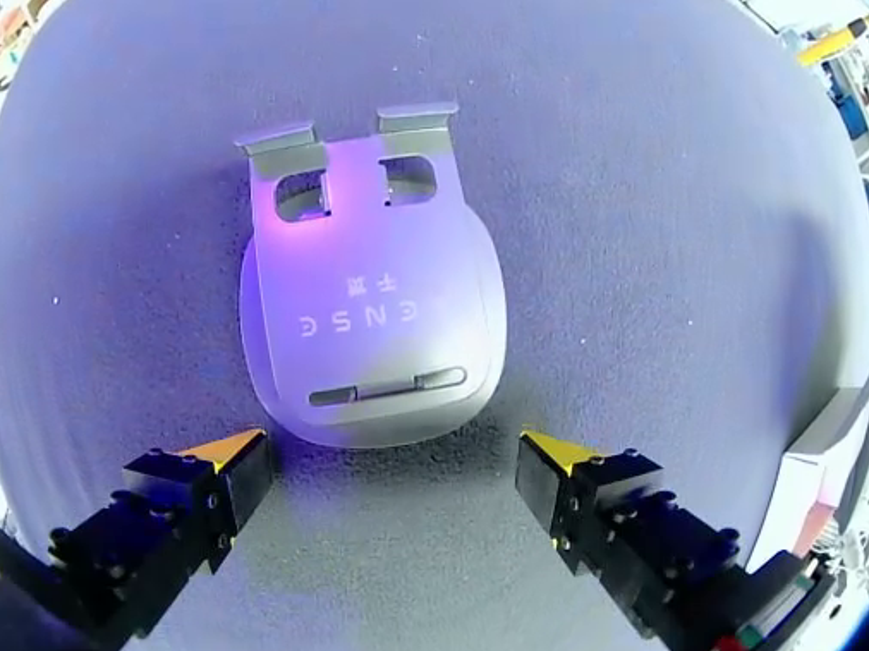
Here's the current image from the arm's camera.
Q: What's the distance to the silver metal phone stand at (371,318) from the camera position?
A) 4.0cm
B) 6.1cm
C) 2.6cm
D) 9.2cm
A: D
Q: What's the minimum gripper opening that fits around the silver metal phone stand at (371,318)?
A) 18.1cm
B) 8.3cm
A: B
